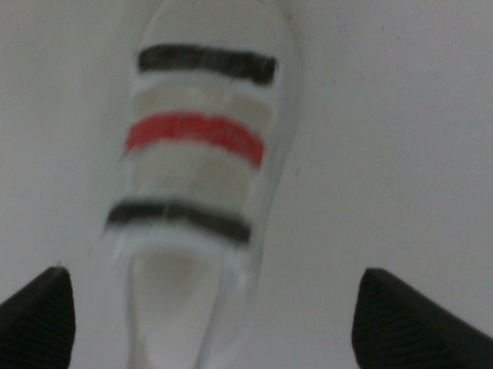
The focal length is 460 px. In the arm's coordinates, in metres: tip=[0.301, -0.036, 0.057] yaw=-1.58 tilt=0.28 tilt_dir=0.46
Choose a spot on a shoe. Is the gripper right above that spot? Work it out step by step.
Shoe: at (192, 174)
Going straight down, the gripper lands at: (221, 258)
Offset right in the image ≈ -0.005 m
Offset up in the image ≈ 0.035 m
Image right, in the arm's axes = (cos(yaw), sin(yaw)) = (cos(-1.58), sin(-1.58)) = (-0.009, -1.000)
Image up, in the arm's axes = (-sin(yaw), cos(yaw)) = (1.000, -0.009)
Move = offset right * image right + offset up * image up = -0.005 * (-0.009, -1.000) + 0.035 * (1.000, -0.009) = (0.035, 0.005) m
Goal = tip + move = (0.301, -0.036) + (0.035, 0.005) = (0.336, -0.031) m
Length of the move = sqrt(0.035^2 + 0.005^2) = 0.035 m
Lined up (within 0.02 m)? 0.035 >= 0.02, so no
